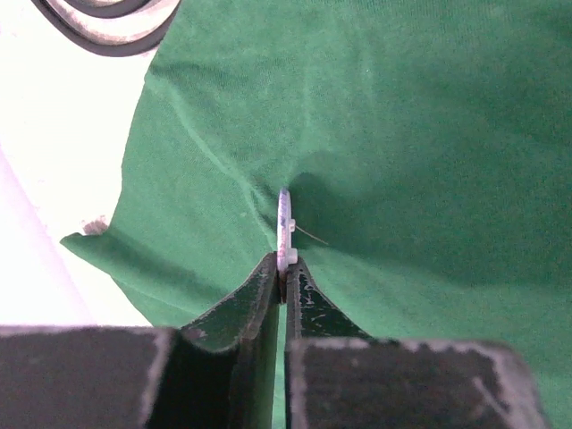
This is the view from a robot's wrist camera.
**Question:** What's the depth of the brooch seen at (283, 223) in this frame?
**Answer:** about 141 mm

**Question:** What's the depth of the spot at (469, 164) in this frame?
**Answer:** about 110 mm

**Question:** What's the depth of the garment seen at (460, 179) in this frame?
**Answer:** about 113 mm

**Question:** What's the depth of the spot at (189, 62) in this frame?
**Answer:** about 146 mm

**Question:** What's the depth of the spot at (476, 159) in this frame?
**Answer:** about 108 mm

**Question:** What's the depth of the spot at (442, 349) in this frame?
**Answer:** about 32 mm

